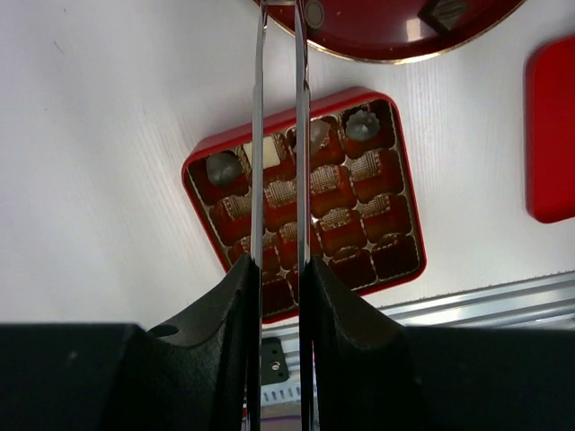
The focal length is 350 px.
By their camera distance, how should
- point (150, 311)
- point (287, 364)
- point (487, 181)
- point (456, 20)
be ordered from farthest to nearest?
point (287, 364) → point (150, 311) → point (487, 181) → point (456, 20)

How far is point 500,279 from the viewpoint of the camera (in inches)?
16.57

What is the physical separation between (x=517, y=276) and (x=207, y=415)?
18.23 inches

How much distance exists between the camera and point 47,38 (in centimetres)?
28.8

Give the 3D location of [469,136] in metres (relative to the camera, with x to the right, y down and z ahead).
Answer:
(0.178, -0.079, 0.344)

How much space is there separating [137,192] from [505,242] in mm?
405

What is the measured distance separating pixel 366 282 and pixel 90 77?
31.5 centimetres

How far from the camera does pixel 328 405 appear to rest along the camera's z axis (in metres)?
0.066

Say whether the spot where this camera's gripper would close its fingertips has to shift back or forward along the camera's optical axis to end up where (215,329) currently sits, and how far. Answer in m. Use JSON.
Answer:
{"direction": "back", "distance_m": 0.079}

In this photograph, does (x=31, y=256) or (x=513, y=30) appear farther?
(x=31, y=256)

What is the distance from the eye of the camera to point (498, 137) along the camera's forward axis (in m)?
0.346

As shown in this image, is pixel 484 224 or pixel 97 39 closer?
pixel 97 39

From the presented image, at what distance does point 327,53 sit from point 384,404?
0.286 metres

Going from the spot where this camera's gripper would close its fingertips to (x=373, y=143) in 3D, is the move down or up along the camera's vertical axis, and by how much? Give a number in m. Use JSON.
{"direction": "up", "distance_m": 0.084}

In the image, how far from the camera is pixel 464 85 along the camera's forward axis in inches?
12.74

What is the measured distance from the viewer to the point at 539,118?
336mm

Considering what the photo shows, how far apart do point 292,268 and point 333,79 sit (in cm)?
18.0

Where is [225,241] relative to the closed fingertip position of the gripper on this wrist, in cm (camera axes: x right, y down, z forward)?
(-5.4, 0.4, 17.9)

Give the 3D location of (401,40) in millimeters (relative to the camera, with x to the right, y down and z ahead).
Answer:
(97, -152, 301)

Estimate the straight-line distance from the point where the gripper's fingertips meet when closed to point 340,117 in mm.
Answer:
192

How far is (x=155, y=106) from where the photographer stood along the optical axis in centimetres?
31.6

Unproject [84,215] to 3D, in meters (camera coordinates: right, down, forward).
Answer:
(-0.207, -0.002, 0.357)

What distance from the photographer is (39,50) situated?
0.292m

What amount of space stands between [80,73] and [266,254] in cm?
23.0

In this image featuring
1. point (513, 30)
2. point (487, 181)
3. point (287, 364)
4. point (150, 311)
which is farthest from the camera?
point (287, 364)

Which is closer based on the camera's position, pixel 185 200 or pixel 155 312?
pixel 185 200

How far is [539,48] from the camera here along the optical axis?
0.312 m
